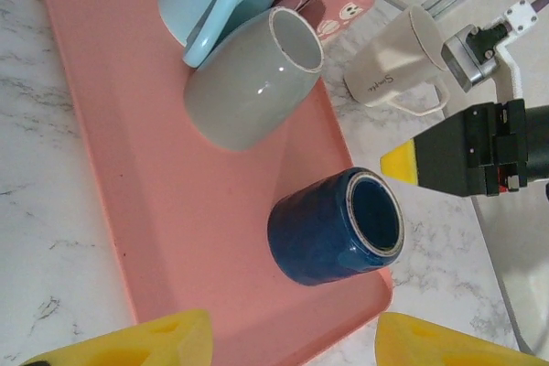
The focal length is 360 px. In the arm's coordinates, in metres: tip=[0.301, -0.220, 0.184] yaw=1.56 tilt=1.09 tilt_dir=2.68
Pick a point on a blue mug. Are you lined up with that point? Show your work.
Blue mug: pixel (325, 238)
Going straight down, the gripper lands at: (113, 350)
Error right in the image ≈ 0.116 m
Error up in the image ≈ 0.083 m
Image right, in the arm's axes = (cos(yaw), sin(yaw)) = (cos(1.56), sin(1.56)) = (0.011, 1.000)
Image up, in the arm's axes = (-sin(yaw), cos(yaw)) = (-1.000, 0.011)
Move = error right × image right + error up × image up = 0.116 × (0.011, 1.000) + 0.083 × (-1.000, 0.011) = (-0.082, 0.117) m
Target = tip + move = (0.301, -0.220) + (-0.082, 0.117) = (0.219, -0.103) m
Length of the move = √((-0.082)² + 0.117²) = 0.143 m
Lined up (within 0.02 m)? 0.143 ≥ 0.02, so no
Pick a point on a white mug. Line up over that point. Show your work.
White mug: pixel (393, 69)
Going straight down, the gripper lands at: (113, 350)
Error right in the image ≈ 0.221 m
Error up in the image ≈ 0.314 m
Image right, in the arm's axes = (cos(yaw), sin(yaw)) = (cos(1.56), sin(1.56)) = (0.011, 1.000)
Image up, in the arm's axes = (-sin(yaw), cos(yaw)) = (-1.000, 0.011)
Move = error right × image right + error up × image up = 0.221 × (0.011, 1.000) + 0.314 × (-1.000, 0.011) = (-0.312, 0.224) m
Target = tip + move = (0.301, -0.220) + (-0.312, 0.224) = (-0.011, 0.004) m
Length of the move = √((-0.312)² + 0.224²) = 0.384 m
Lined up before the move (within 0.02 m)? 0.384 ≥ 0.02, so no
